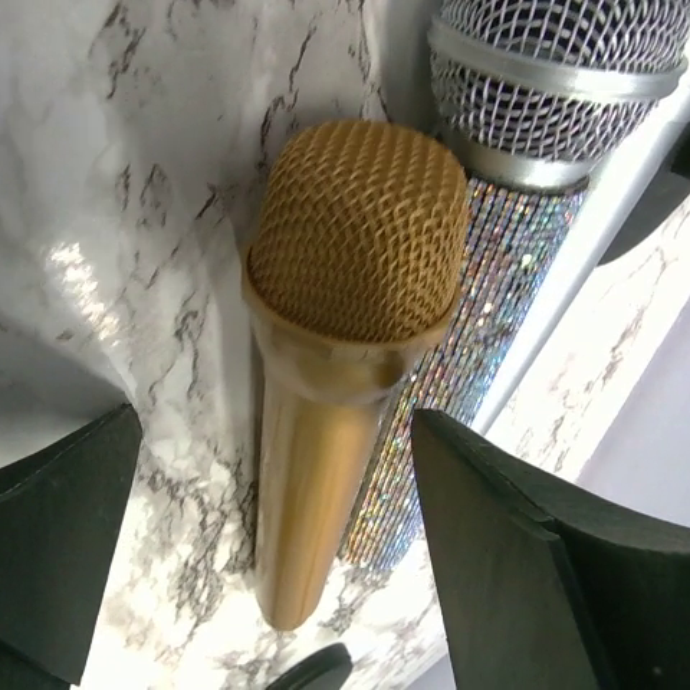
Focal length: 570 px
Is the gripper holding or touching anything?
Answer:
No, its jaws are open and don't appear to be holding anything.
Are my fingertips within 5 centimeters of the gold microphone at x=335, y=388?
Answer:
yes
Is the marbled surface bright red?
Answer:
No, it is white and grey with dark veins.
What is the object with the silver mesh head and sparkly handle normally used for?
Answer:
Singing or speaking into
